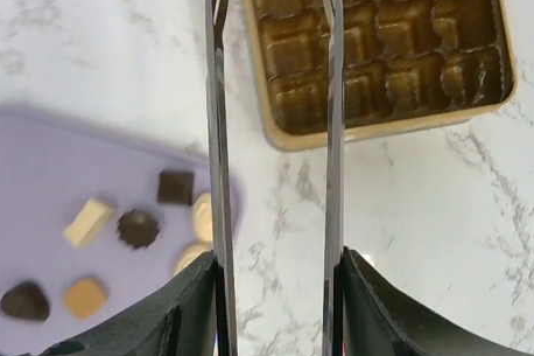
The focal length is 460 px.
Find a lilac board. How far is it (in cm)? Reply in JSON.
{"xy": [26, 168], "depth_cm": 34.9}
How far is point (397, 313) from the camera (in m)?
0.09
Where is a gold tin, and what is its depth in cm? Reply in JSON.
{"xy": [428, 62], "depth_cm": 32.8}
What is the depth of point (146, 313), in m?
0.09
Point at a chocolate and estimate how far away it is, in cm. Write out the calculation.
Pixel: (176, 185)
Opposite edges: (159, 186), (193, 189)
Size in the image = sqrt((193 - 159)^2 + (189 - 186)^2) = 34 px
Real size ≈ 2.5 cm
Depth = focal length * real size / size in the image = 460 * 2.5 / 34 = 33.8 cm
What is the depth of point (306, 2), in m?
0.34
